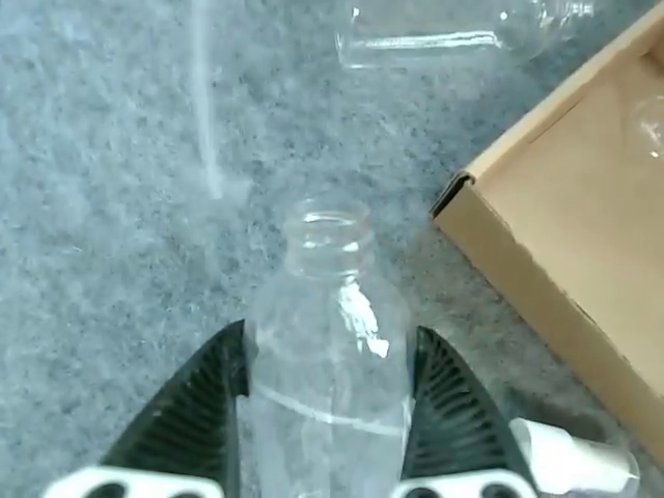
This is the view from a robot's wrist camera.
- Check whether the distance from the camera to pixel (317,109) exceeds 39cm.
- No.
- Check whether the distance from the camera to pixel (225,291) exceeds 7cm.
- Yes.
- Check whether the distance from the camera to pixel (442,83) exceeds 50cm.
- No.
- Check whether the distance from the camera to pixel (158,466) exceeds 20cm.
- No.
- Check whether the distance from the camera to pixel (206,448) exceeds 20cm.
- No.
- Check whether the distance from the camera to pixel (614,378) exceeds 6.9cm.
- Yes.
